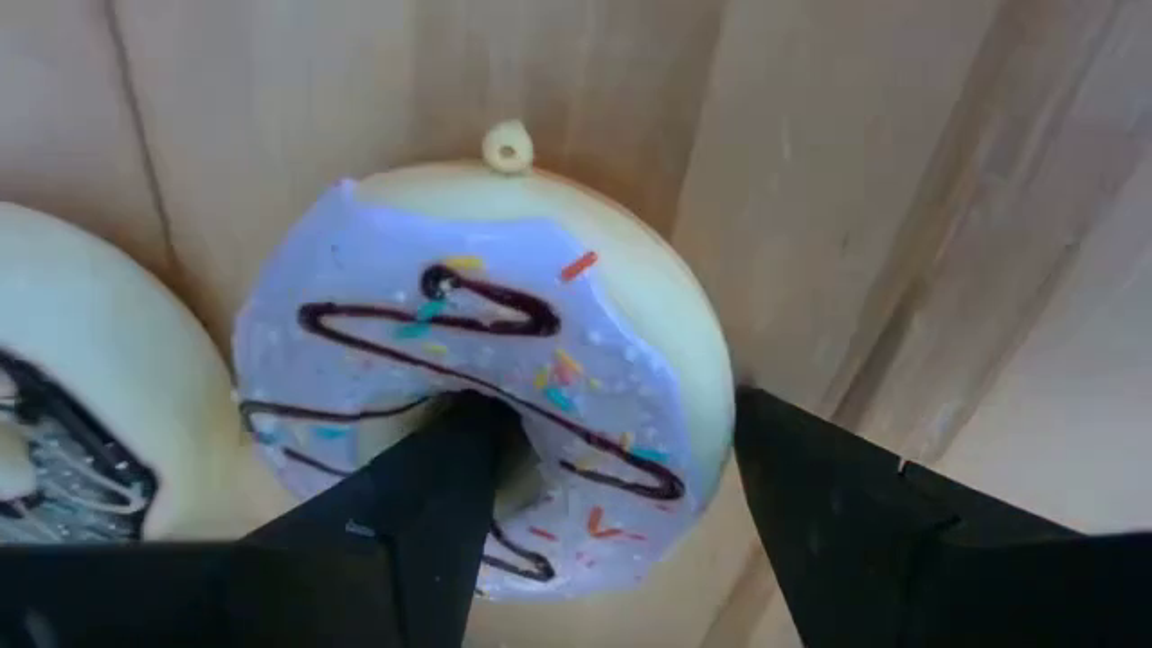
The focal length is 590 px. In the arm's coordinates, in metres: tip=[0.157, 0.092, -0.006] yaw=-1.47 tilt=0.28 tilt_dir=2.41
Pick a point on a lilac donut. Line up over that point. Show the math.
Lilac donut: pixel (609, 382)
Where the gripper would land: (631, 424)
Gap right in the image ~ -0.002 m
Gap up in the image ~ 0.023 m
Image right, in the arm's axes = (cos(yaw), sin(yaw)) = (cos(-1.47), sin(-1.47)) = (0.101, -0.995)
Image up, in the arm's axes = (-sin(yaw), cos(yaw)) = (0.995, 0.101)
Move = gap right * image right + gap up * image up = -0.002 * (0.101, -0.995) + 0.023 * (0.995, 0.101) = (0.023, 0.004) m
New position = tip + move = (0.157, 0.092) + (0.023, 0.004) = (0.180, 0.096) m
Length of the move = sqrt(0.023**2 + 0.004**2) = 0.023 m
Lined up already (within 0.02 m)? 0.023 >= 0.02, so no
